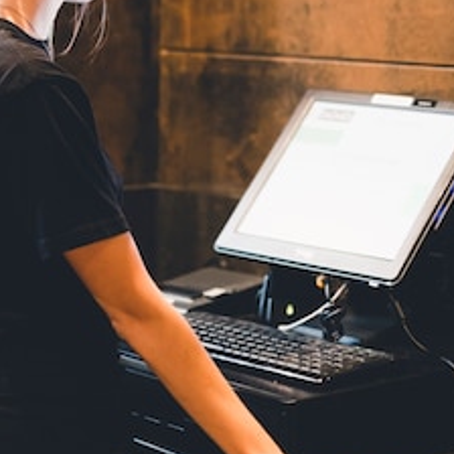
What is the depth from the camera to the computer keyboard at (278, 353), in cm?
250.0
